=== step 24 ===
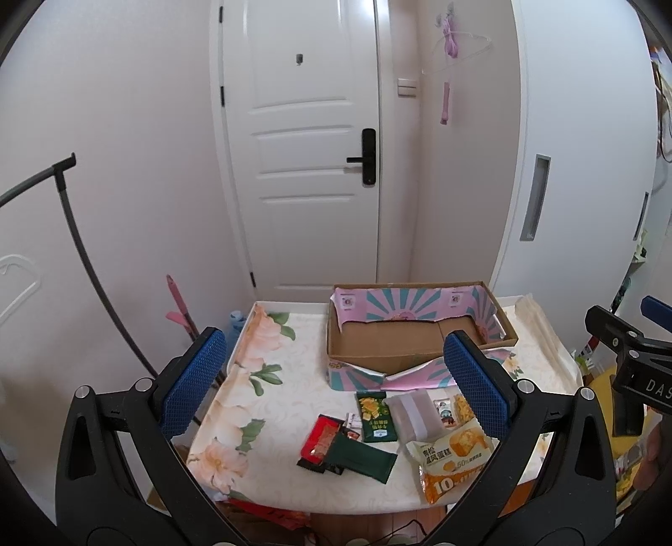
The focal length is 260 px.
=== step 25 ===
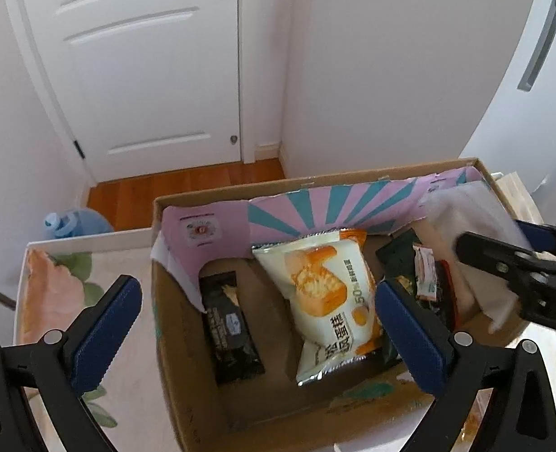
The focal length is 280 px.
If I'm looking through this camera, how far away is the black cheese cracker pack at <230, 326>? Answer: 9 inches.
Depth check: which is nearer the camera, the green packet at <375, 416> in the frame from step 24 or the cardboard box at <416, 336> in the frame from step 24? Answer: The nearer one is the green packet.
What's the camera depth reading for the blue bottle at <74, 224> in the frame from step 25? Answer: About 24 inches from the camera.
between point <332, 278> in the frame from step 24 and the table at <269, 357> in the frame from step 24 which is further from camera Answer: It would be point <332, 278> in the frame from step 24.
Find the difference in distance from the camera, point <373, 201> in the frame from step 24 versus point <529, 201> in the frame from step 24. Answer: By about 33 inches.
